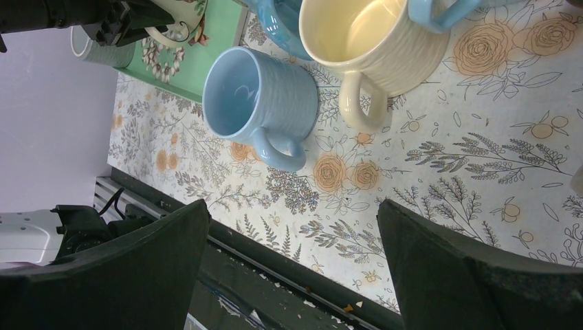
If the arm is centered on the light blue mug at (260, 93) and needs to be centered on the cream mug at (363, 39), does it move left or right in the camera view?

right

If you stuck a marker halfway between the light blue mug at (260, 93) and the cream mug at (363, 39), which side of the marker would the cream mug at (363, 39) be on, right or left?

right

